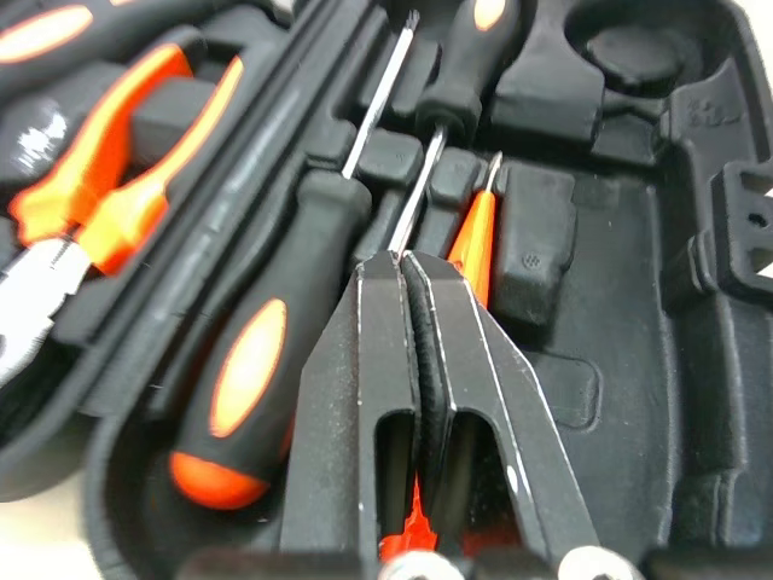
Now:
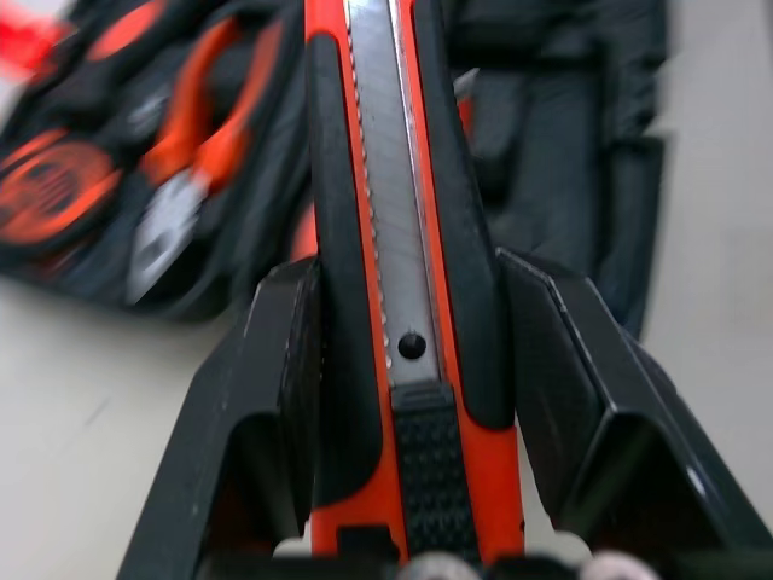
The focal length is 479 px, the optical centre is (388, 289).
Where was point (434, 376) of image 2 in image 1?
moved
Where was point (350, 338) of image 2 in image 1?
moved
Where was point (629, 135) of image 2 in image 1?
[728, 281]
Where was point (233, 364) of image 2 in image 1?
on the gripper
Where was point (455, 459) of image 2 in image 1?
moved
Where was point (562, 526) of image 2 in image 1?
on the gripper
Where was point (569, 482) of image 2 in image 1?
on the gripper
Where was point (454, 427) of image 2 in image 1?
moved
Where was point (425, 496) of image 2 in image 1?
moved
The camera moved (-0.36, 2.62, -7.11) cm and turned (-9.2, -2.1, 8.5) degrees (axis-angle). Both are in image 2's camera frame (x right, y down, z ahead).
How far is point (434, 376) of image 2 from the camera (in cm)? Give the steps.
Match in image 1: it moved, so can't triangulate
Depth by eye: about 7.8 cm
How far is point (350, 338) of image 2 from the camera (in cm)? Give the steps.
Match in image 1: it moved, so can't triangulate
Depth by eye: about 7.9 cm
